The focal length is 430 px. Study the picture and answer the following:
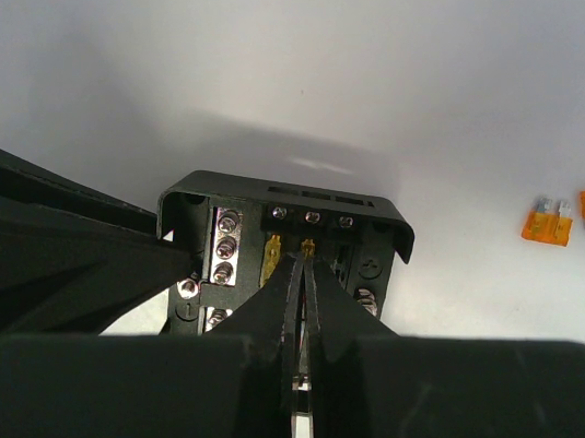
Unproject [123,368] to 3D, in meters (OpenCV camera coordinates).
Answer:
(-0.013, 0.011, 0.033)

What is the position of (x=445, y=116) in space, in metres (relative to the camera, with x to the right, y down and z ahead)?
(0.059, -0.039, 0.161)

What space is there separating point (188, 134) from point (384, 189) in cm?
7.9

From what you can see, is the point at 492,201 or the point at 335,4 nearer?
the point at 335,4

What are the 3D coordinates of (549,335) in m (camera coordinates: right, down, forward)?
(0.117, 0.053, 0.190)

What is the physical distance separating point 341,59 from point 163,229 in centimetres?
8.8

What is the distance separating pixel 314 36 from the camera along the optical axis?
6.04 inches

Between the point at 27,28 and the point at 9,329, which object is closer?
the point at 9,329

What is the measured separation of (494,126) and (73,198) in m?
0.155

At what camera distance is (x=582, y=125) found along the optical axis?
16.0 centimetres

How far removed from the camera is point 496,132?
162 millimetres

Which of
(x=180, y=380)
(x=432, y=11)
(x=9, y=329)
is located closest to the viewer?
(x=180, y=380)

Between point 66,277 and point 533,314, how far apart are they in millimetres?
184

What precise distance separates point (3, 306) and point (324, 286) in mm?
84

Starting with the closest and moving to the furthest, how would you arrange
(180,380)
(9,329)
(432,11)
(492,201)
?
(180,380) → (9,329) → (432,11) → (492,201)

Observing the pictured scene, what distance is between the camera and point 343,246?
15.3 centimetres

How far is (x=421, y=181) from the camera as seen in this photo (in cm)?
16.9

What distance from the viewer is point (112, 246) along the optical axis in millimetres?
131

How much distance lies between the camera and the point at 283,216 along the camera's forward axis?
15.0 cm

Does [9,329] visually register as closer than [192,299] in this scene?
Yes

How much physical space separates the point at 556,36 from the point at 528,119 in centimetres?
3.0

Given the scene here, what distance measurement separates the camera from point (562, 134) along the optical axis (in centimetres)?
16.1

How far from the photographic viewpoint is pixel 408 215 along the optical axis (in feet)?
0.571
